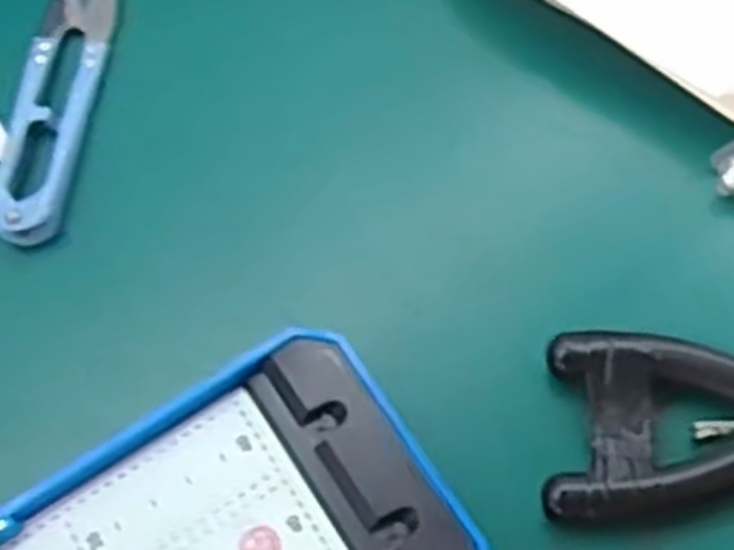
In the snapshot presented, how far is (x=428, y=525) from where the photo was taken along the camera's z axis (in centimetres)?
27.4

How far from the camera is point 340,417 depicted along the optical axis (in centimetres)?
29.1

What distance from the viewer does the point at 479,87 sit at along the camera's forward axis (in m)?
0.36

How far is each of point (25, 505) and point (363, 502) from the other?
0.09m

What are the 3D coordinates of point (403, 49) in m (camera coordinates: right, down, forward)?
(0.013, -0.075, 0.369)

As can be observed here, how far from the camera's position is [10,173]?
0.34m

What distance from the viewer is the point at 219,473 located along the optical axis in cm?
29.3

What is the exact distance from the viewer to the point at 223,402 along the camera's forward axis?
30.3 centimetres

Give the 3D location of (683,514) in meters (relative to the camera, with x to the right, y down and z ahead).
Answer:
(0.080, 0.061, 0.274)

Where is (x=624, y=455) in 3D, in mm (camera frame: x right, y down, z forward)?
(66, 46, 276)

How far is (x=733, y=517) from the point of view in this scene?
0.900 feet

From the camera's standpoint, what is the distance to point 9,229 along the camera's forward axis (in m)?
0.33

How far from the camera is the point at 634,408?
0.28m
